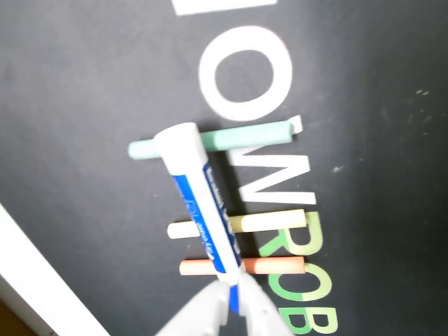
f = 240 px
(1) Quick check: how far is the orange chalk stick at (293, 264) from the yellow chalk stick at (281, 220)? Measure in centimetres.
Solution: About 3.4 centimetres, straight-line.
